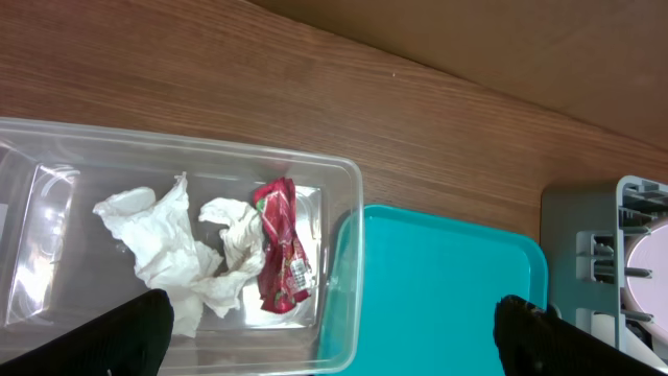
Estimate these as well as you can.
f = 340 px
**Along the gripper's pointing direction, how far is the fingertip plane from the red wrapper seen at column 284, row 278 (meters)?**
0.197m along the approach axis.

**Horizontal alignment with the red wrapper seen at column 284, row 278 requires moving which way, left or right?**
Looks like left.

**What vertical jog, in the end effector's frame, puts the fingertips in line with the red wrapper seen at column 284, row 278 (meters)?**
You'd move 0.160m down.

